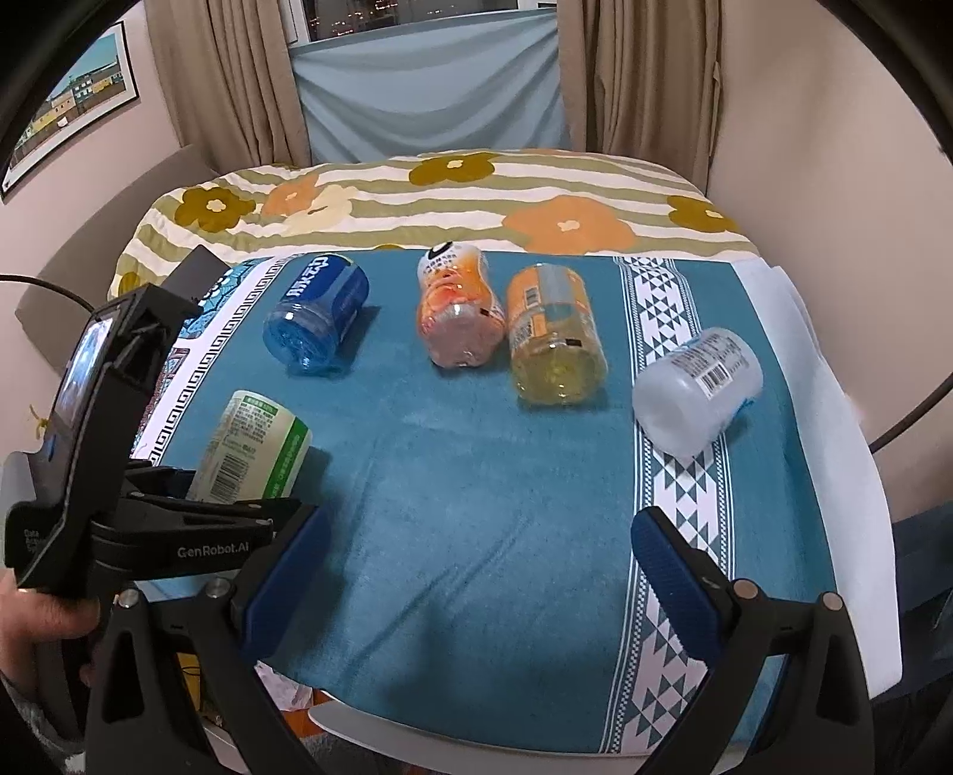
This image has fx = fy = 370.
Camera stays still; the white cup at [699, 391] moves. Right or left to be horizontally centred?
Left.

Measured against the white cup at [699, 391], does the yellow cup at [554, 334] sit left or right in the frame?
Left.

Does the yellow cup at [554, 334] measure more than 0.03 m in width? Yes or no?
Yes.

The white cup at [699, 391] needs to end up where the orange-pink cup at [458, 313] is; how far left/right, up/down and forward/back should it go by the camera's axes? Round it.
0.13 m to the left, 0.05 m up, 0.05 m forward.

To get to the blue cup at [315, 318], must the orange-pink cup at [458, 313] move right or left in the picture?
Left.

